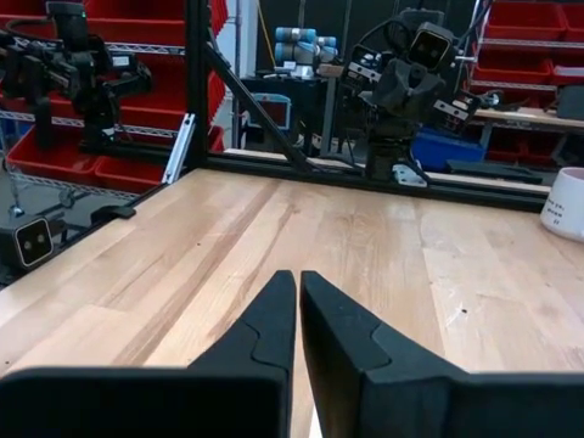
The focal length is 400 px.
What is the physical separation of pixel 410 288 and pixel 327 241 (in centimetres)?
13.3

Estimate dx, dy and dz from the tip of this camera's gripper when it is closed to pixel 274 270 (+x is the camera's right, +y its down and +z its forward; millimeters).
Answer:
(-22, 40, 341)

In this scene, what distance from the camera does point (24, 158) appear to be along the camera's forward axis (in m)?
2.121

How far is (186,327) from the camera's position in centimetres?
34.2

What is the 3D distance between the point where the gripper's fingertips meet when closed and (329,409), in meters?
0.037

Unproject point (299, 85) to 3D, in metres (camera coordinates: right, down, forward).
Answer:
(0.047, -0.922, 2.745)

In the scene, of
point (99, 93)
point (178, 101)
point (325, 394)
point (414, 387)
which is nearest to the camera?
point (414, 387)

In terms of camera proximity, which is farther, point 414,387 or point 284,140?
point 284,140

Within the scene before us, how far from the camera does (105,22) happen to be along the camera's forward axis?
1.629 metres

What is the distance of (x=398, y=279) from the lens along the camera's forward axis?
460 millimetres

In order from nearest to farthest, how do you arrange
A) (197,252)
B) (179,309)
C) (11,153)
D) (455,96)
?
(179,309)
(197,252)
(455,96)
(11,153)

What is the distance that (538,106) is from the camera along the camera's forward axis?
339.8 cm

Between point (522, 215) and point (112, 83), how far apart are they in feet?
2.588

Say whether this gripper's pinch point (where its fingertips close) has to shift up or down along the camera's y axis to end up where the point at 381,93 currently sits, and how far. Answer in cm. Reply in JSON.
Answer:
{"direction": "up", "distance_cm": 18.8}

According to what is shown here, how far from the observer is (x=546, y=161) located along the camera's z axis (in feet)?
11.076

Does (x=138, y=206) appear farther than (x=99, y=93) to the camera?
No

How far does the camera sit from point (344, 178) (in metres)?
0.752

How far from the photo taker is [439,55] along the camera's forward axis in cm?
54.0

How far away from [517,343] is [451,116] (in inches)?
12.14

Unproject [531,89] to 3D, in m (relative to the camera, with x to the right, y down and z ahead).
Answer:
(1.955, -1.067, 3.412)

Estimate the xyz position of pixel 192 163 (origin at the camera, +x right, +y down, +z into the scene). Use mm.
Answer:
(-206, -114, 799)

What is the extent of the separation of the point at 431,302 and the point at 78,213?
2717 millimetres

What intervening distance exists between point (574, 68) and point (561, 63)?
6.59 inches

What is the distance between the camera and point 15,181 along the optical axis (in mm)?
2306

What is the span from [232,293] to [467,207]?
0.490m

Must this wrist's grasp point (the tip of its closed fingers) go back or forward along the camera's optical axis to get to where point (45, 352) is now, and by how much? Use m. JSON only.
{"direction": "forward", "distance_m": 0.186}

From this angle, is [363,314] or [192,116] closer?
[363,314]
